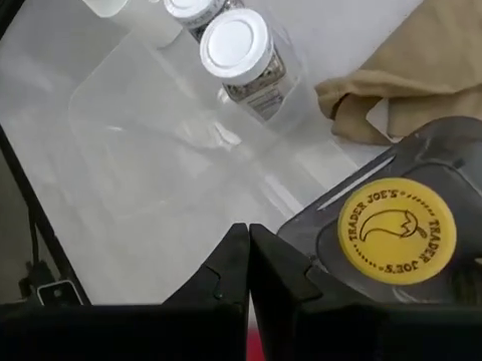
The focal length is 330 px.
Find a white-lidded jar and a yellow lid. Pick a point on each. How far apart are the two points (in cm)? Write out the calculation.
White-lidded jar: pixel (241, 59), depth ≈ 19.2 cm
Yellow lid: pixel (398, 231), depth ≈ 14.6 cm
Gap across the image ≈ 11.6 cm
Depth gap = 19.2 − 14.6 = 4.6 cm
Distance = √(gap across the image² + depth gap²) = √(11.6² + 4.6²) = 12.5 cm
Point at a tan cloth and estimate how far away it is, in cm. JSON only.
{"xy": [440, 68], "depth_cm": 22.3}
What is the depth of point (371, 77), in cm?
22.5
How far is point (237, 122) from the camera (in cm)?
31.5
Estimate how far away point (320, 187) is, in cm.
27.4
